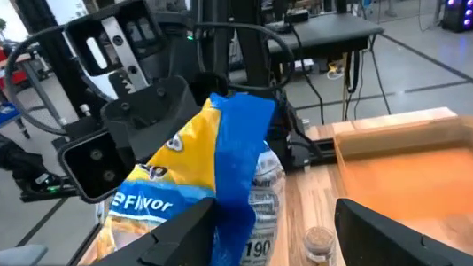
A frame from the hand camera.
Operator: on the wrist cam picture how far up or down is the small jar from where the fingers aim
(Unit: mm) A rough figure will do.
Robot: down 170 millimetres
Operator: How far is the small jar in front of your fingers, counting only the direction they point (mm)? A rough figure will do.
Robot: roughly 222 millimetres
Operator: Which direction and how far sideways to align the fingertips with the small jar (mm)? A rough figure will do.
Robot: right 79 millimetres
